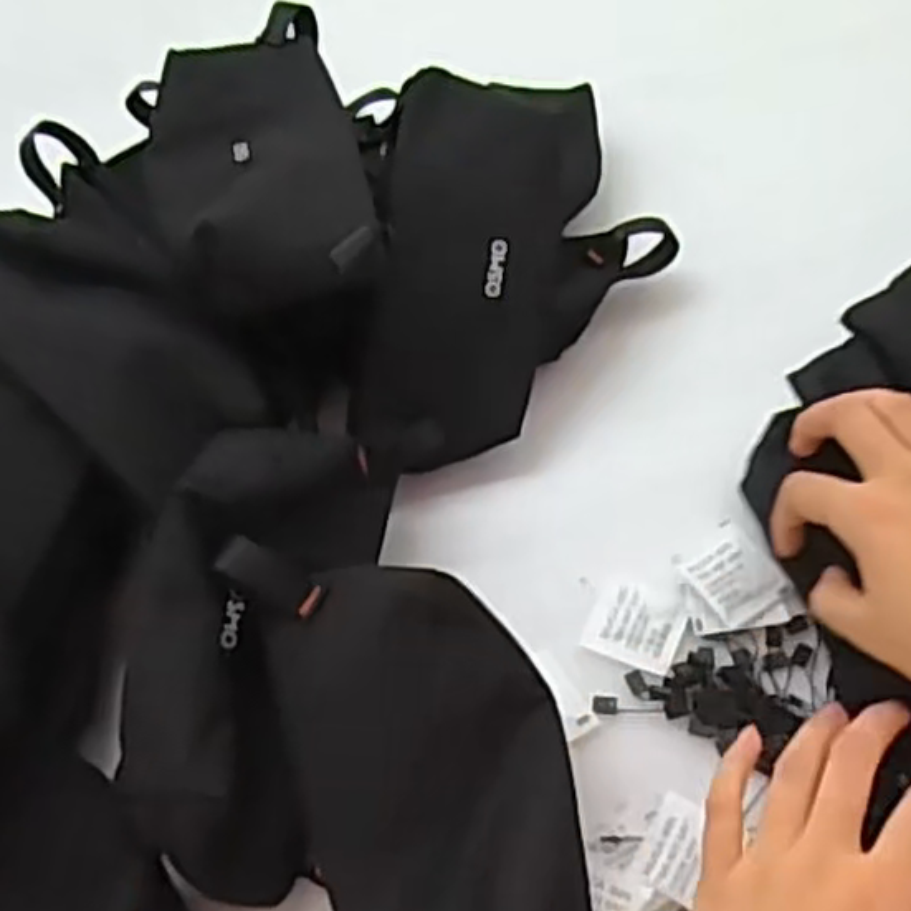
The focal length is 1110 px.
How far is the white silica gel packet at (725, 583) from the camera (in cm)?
49.3
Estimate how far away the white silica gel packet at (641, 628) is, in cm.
48.8
